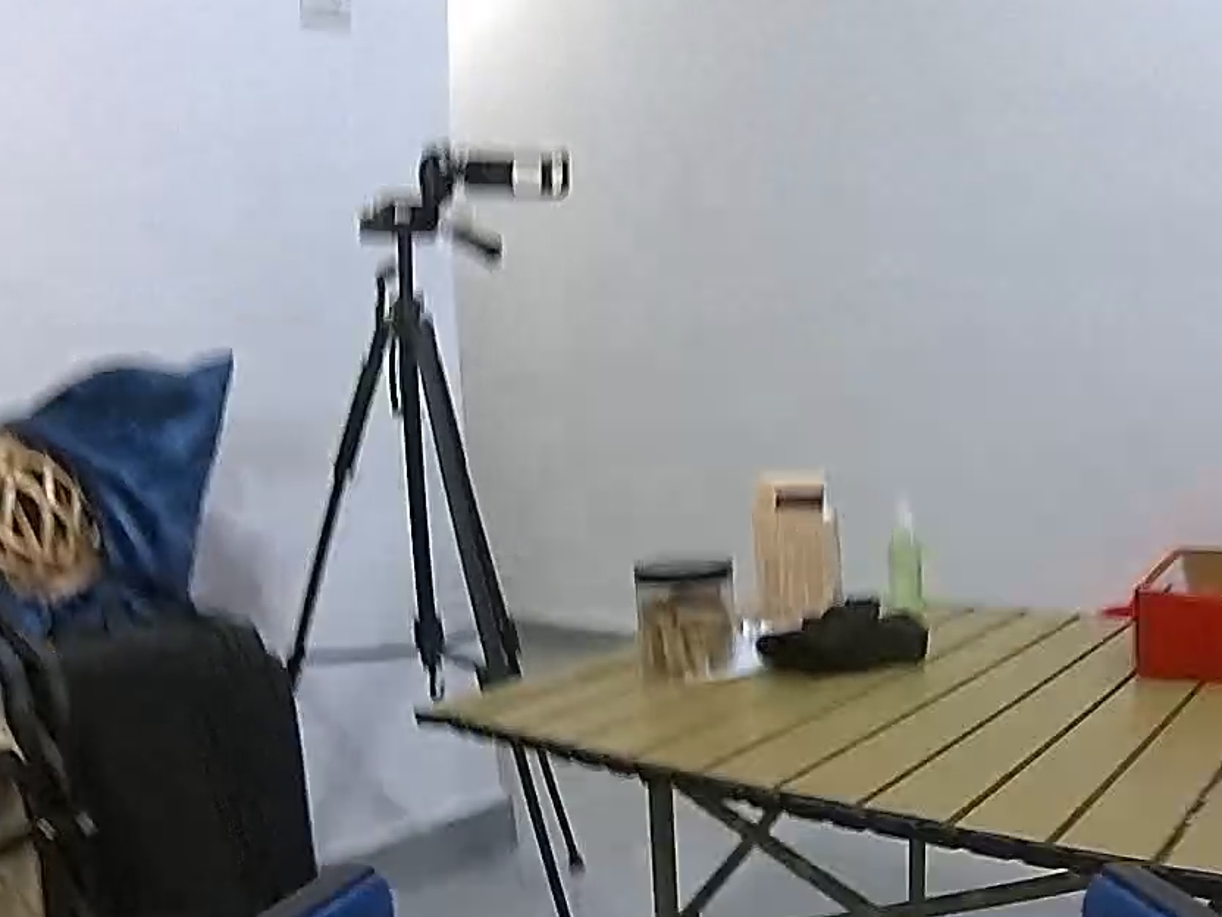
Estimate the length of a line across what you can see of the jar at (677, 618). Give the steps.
Actual size ≈ 8.3 cm
Edge pixels: (638, 622), (734, 614)
Apparent size = √((734 - 638)² + (622 - 614)²) = 96 px
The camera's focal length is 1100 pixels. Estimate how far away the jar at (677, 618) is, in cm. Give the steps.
Distance from the camera = focal length · actual size / apparent size = 1100 · 8.3 / 96 = 95.1 cm
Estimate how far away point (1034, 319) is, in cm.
211.7
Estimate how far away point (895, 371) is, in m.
2.343
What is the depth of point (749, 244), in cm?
253.0
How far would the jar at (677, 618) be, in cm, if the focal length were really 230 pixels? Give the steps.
Distance from the camera = focal length · actual size / apparent size = 230 · 8.3 / 96 = 19.9 cm
